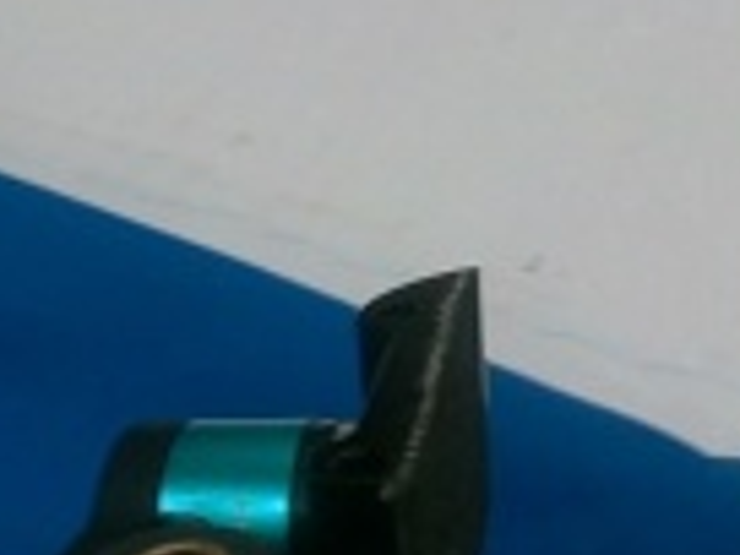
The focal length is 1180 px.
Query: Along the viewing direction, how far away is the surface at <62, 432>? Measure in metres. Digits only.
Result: 0.204
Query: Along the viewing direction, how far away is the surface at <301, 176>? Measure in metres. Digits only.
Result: 0.247
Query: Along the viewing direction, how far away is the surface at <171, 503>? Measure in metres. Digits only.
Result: 0.084
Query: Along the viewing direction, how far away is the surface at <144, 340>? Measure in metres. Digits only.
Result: 0.214
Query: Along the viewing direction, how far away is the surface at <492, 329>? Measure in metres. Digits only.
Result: 0.207
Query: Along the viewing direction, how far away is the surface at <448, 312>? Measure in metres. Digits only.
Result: 0.100
